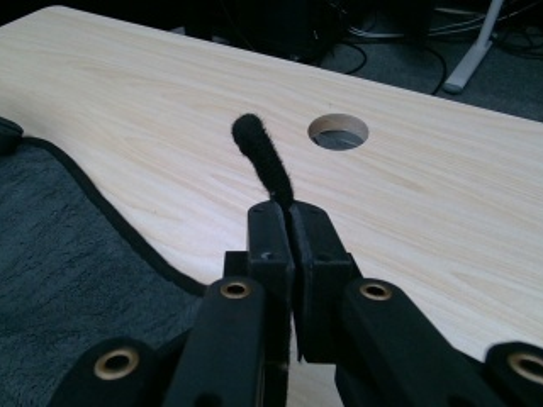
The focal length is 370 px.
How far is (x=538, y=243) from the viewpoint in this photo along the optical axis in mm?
231

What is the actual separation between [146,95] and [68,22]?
273 mm

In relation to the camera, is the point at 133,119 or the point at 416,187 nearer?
the point at 416,187

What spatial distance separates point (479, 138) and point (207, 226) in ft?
0.728

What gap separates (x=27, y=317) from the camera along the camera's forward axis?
21.1 cm

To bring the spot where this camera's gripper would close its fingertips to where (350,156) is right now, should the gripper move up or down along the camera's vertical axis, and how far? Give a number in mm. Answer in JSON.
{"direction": "up", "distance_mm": 43}

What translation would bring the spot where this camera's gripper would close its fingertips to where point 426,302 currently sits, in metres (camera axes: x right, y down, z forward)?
(0.084, 0.048, 0.096)

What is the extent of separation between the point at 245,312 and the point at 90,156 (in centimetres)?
29.8

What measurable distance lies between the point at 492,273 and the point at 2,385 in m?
0.278

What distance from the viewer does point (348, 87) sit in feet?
1.181

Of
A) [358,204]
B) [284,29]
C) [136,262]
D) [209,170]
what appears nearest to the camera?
[136,262]

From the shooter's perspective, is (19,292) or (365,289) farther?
(19,292)

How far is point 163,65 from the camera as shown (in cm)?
41.4

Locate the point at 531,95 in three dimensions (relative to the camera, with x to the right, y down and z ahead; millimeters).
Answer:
(1008, -419, 1492)

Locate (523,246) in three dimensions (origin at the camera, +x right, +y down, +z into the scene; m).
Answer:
(0.151, 0.026, 0.230)

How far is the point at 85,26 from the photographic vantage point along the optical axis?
50.8 cm

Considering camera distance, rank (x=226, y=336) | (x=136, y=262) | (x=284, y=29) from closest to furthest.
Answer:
(x=226, y=336)
(x=136, y=262)
(x=284, y=29)

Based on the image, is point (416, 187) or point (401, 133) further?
point (401, 133)

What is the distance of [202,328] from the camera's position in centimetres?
5.9

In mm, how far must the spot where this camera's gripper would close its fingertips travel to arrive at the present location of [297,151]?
194

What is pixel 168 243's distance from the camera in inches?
9.62

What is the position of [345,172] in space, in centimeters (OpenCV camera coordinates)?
(5.5, -2.4, 28.2)

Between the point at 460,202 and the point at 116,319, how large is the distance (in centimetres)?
23.3

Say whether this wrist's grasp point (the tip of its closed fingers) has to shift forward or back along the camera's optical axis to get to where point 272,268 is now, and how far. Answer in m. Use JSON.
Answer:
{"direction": "back", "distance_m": 0.037}

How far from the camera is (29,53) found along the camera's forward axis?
0.463 meters

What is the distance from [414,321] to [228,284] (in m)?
0.033

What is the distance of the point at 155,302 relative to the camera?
0.215 metres
